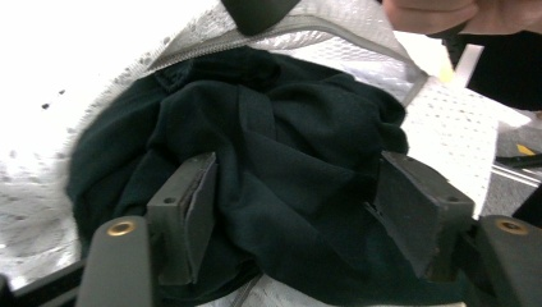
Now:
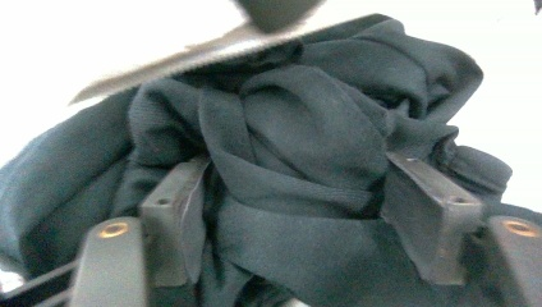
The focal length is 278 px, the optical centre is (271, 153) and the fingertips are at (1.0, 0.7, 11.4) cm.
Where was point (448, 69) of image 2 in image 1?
[381, 105]
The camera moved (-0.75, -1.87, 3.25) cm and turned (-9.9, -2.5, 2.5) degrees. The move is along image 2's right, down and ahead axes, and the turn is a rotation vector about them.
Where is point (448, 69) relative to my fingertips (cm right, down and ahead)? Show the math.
Same point in image 1: (381, 105)
Lens distortion: small
With the camera's turn undone = (381, 105) rotated by (9.9, 2.5, -2.5) degrees = (398, 47)
Disparity in x = 398 - 448 = -50 px
Pixels from centre = 398 - 271 = 127 px
Depth = (focal length * move right - pixels from centre * move ahead) / disparity = (278 * (-0.75) - 127 * 3.25) / (-50) = (-208.5 - 412.75) / (-50) = -621.25 / (-50) = 12.4 cm
Right of the camera = (x - centre x) * depth / focal length = (448 - 271) * 12.4 / 278 = 7.9 cm
Down from the camera = (y - centre y) * depth / focal length = (69 - 153) * 12.4 / 278 = -3.7 cm
Offset = (right, down, depth) - fingertips = (7.9, -3.7, 12.4) - (1.0, 0.7, 11.4) = (6.9, -4.4, 1.0) cm
If I closed now, would that point be between the fingertips? no
